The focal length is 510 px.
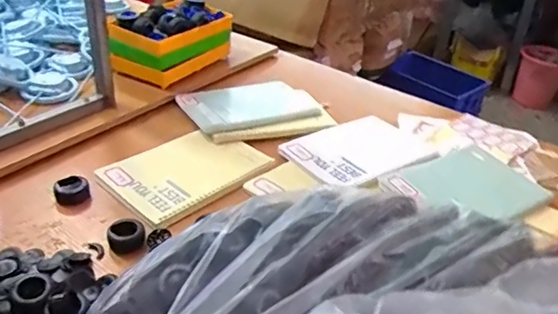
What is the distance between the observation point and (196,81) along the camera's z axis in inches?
42.80

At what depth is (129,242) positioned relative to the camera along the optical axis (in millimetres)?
668

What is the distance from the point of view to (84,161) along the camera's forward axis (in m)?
0.83

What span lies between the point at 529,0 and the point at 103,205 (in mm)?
2459

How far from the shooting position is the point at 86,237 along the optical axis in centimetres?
68.2

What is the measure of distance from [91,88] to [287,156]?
41.4 cm

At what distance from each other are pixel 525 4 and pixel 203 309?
2.67m

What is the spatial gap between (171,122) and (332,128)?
0.29 m

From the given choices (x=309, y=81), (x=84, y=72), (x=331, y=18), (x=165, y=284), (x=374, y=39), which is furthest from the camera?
(x=374, y=39)

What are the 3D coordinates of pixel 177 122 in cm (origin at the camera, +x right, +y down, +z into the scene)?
(-18.3, -6.2, 92.9)

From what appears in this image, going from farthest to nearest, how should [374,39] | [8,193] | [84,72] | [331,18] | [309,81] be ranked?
[374,39], [331,18], [309,81], [84,72], [8,193]

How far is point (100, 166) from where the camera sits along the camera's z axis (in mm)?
818

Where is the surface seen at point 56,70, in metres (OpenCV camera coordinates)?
(-0.468, -0.183, 1.084)

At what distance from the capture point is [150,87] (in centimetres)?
107.3

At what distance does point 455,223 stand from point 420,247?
2.90 inches

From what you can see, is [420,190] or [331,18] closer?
[420,190]

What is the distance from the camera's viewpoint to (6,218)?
70.8cm

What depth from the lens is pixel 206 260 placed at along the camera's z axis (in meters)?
0.54

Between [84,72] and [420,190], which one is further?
[84,72]

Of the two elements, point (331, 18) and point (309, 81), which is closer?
point (309, 81)

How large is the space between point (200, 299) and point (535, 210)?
54.3cm

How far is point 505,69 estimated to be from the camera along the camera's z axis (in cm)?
263.8

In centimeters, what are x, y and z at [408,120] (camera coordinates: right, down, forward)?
(25.2, -7.2, 100.1)
